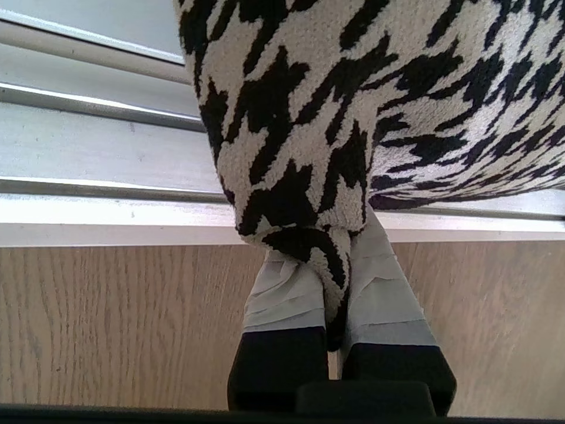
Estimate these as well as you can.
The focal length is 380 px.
Compute the depth of the spot at pixel column 57, row 97 in camera coordinates. Answer in centimeters. Number only.
Answer: 17.2
I need to know: is the spot at pixel column 70, row 107 over 40cm from the camera?
Answer: nope
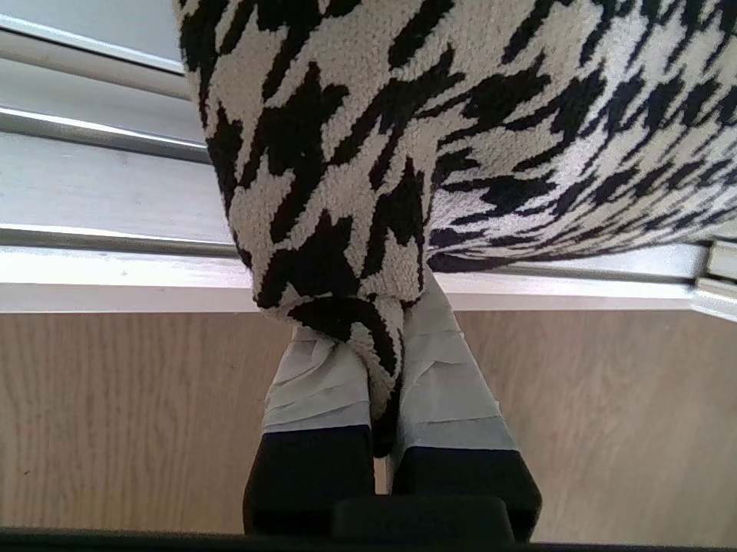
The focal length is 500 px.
Compute the depth of the spot at pixel column 144, row 60 in camera coordinates. Answer in centimeters. Number only.
Answer: 19.7
I need to know: is the spot at pixel column 123, row 44 over 30cm from the camera?
Answer: nope
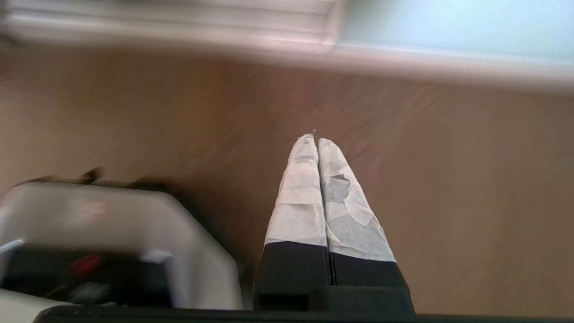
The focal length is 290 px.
Compute the depth of the spot at pixel column 28, row 220 in camera coordinates. Answer in centimeters. Number only.
Answer: 47.8
I need to know: is the spot at pixel column 50, row 191 over 74cm from the camera?
Answer: nope
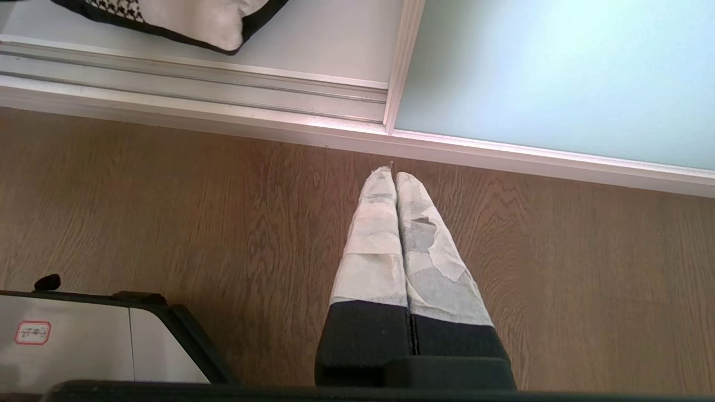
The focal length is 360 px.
Compute the depth of the spot at pixel column 52, row 354 in camera coordinates. Answer in centimeters. Number only.
Answer: 37.8
I need to know: is the spot at pixel column 25, row 312 over 70cm from the camera?
Answer: nope
